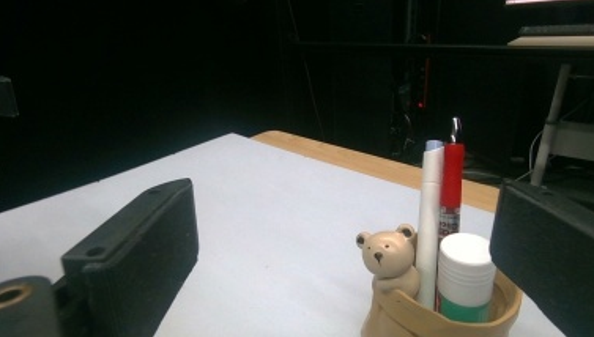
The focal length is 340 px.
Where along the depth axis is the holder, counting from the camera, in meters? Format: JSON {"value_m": 0.17}
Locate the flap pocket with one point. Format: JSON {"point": null}
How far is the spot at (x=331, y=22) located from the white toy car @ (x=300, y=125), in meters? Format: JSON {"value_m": null}
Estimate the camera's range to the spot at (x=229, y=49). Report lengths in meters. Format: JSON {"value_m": 1.36}
